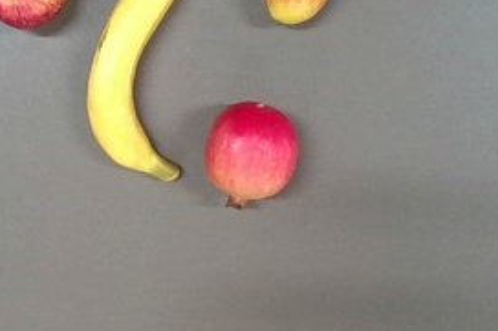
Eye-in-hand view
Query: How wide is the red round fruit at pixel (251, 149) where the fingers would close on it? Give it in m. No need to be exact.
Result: 0.08 meters
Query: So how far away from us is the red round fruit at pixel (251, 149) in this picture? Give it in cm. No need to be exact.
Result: 55 centimeters
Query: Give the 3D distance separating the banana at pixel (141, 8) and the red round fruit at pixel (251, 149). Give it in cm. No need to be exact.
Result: 14 centimeters
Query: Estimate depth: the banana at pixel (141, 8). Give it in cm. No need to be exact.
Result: 56 centimeters
